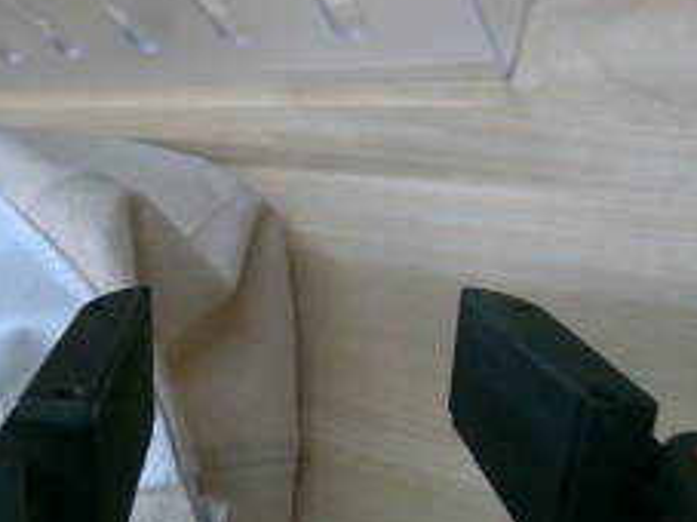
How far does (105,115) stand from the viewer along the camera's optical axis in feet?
0.881

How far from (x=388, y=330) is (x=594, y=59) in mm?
89

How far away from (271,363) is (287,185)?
2.54 inches

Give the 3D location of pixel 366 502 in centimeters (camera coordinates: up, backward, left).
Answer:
(-6.5, -18.1, -0.5)

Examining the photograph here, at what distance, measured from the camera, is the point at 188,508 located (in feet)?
0.350

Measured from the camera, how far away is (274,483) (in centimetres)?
17.6

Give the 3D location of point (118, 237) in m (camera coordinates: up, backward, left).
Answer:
(0.004, -0.123, 0.044)

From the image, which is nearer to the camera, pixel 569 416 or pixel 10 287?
pixel 569 416

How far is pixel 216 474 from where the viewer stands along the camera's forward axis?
0.164m

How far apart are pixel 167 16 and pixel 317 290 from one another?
0.311 ft

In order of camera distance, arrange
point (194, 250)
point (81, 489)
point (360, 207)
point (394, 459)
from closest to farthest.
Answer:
point (81, 489) < point (194, 250) < point (394, 459) < point (360, 207)

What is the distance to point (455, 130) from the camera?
7.87 inches

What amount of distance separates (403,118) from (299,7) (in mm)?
47

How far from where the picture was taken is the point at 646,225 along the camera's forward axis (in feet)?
0.568

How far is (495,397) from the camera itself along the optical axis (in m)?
0.092

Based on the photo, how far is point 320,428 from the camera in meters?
0.192

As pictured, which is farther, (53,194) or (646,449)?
(53,194)

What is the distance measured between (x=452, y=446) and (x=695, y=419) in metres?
0.054

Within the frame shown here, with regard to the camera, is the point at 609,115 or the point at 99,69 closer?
the point at 609,115

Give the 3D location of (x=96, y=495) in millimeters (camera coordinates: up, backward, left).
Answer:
(-26, -68, 27)

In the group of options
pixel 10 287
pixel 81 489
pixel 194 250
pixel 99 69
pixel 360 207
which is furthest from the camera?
pixel 99 69

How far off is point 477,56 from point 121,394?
0.471 ft

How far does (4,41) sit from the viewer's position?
0.245m
